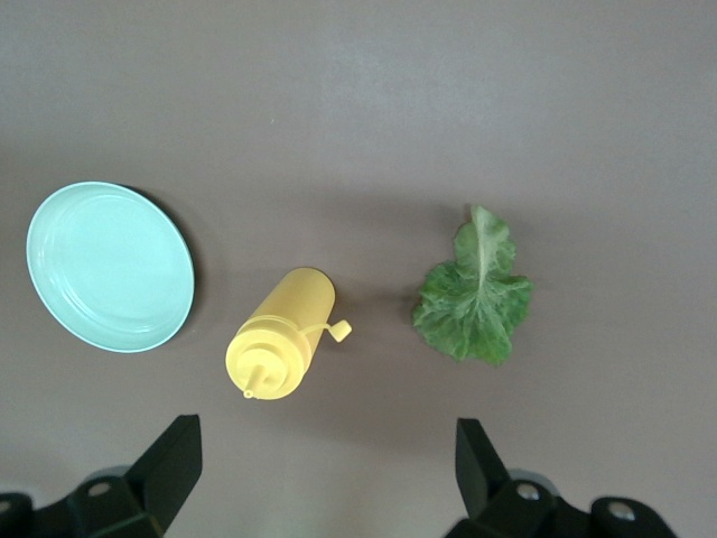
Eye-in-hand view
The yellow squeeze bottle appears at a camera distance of 319 millimeters.
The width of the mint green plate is 197 millimeters.
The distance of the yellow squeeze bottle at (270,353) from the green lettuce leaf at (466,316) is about 225 millimeters.
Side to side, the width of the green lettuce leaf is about 109 millimeters.
